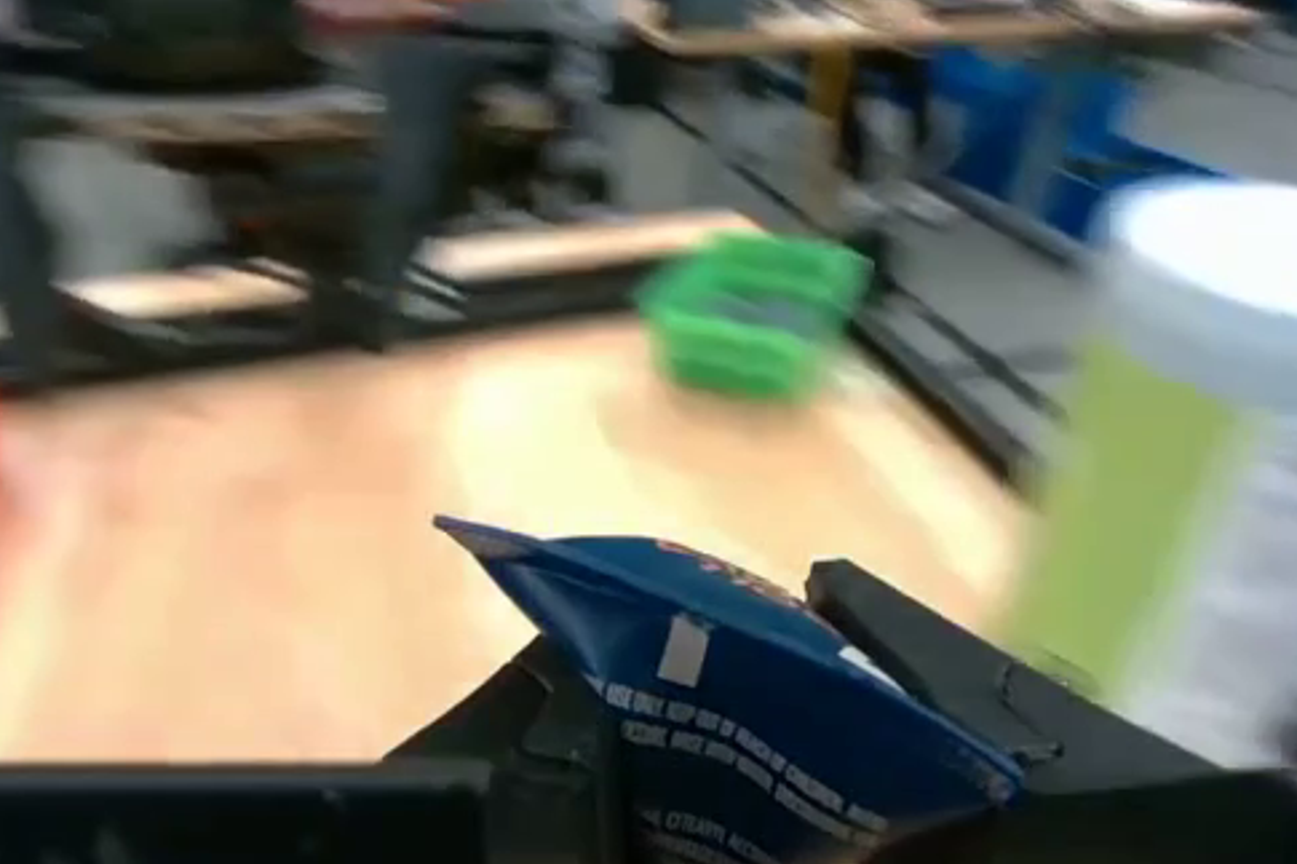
- If the robot kept only the left half of the image, would the tall white-and-green cylindrical canister still be visible?
- no
- On a centred gripper, which side is a bumper pad against the tall white-and-green cylindrical canister least needed, left or right?
- left
